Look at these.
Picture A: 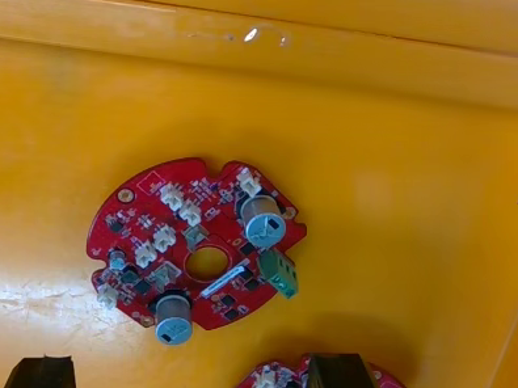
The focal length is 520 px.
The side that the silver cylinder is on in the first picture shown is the left.
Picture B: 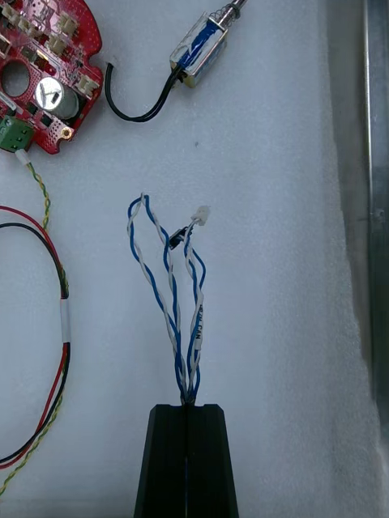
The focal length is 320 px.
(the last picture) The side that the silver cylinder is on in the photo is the left.
